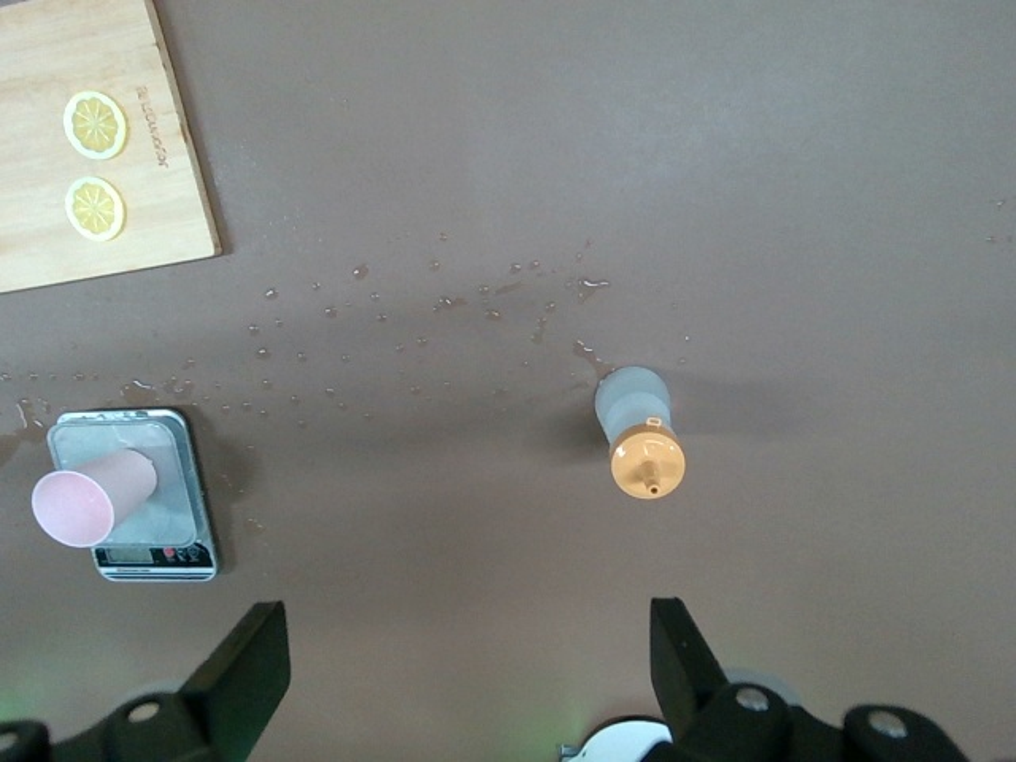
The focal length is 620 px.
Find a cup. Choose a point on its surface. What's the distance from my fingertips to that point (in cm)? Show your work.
Where the fingertips would meet: at (471, 607), depth ≈ 16.4 cm
Cup: at (80, 504), depth ≈ 55.3 cm
Forward = object depth - fingertip depth = 55.3 - 16.4 = 38.9 cm
Right of the fingertips ≈ -38.2 cm
Down from the fingertips ≈ 5.0 cm
Total distance = √(forward² + right² + down²) = √(38.9² + (-38.2)² + 5.0²) = 54.7 cm
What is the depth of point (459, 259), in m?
0.578
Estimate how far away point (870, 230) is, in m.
0.532
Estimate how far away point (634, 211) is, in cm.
54.9
